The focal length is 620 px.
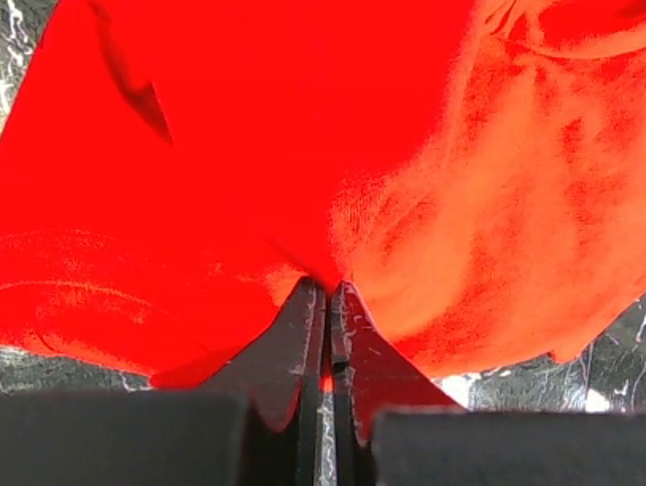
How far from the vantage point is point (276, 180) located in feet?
0.587

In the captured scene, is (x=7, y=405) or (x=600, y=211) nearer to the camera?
(x=7, y=405)

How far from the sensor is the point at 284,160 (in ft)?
0.596

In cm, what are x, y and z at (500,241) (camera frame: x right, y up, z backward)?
(8.1, 0.1, -28.2)

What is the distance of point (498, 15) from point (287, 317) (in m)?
0.181

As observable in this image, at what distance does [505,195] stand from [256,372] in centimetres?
21.3

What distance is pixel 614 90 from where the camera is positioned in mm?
270

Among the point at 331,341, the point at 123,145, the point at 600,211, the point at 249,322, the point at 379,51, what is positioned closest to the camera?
the point at 331,341

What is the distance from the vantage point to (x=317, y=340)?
10.6cm

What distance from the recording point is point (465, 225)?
0.899 feet

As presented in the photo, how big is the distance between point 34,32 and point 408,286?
0.172 metres

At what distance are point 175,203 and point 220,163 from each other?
1.87 inches

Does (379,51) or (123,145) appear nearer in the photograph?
(379,51)

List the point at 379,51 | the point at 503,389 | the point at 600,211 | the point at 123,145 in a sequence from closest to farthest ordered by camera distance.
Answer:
the point at 379,51 < the point at 123,145 < the point at 600,211 < the point at 503,389

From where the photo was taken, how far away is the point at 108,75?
0.217 m

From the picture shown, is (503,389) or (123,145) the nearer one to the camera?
(123,145)

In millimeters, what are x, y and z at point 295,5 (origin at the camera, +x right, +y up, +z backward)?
(-9, 78, -202)

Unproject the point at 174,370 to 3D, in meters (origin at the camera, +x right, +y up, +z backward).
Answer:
(-0.059, -0.050, -0.250)

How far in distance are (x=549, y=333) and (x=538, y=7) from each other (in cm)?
15.1

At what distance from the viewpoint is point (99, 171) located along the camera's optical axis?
0.226 meters

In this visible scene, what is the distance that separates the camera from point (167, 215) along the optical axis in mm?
230

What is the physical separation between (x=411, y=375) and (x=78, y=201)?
0.176 m

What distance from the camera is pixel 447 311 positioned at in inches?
11.13
